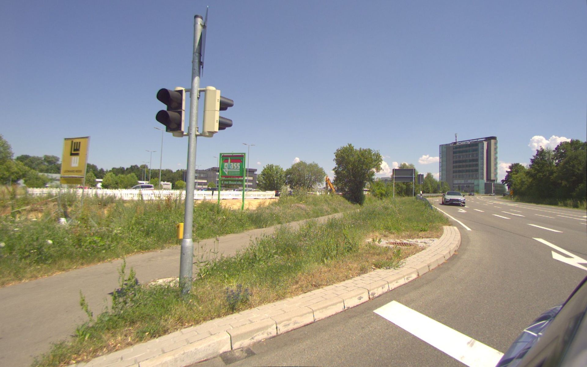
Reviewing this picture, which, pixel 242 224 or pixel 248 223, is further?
pixel 248 223

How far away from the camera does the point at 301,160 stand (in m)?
76.2

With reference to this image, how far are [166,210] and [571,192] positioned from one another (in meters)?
59.0

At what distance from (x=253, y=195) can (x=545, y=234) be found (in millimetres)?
36598

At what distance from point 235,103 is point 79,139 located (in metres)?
8.12

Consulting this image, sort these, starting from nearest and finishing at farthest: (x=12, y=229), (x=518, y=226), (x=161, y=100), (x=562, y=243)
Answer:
(x=161, y=100), (x=12, y=229), (x=562, y=243), (x=518, y=226)

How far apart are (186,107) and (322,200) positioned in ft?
87.8

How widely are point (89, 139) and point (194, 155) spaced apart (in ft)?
24.4

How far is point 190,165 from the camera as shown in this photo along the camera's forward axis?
13.0 feet

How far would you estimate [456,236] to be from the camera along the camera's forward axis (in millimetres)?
8232

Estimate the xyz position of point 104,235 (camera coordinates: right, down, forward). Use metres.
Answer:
(-4.81, 1.40, 7.89)

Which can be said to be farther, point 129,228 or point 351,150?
point 351,150

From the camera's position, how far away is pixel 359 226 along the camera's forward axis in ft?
30.4

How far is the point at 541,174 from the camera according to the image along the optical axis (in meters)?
54.9

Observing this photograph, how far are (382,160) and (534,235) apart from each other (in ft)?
105

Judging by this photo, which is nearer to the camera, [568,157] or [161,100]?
[161,100]

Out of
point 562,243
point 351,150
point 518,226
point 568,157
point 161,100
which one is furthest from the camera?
point 568,157

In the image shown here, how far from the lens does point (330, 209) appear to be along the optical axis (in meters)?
27.3

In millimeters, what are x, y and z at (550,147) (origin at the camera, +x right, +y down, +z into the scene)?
(47676, -5709, 55419)

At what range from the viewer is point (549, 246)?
25.5 ft

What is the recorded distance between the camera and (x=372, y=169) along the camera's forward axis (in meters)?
42.7

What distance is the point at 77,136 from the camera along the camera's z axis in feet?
31.2

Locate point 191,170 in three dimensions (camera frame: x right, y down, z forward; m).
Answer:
(-1.28, -0.12, 3.96)
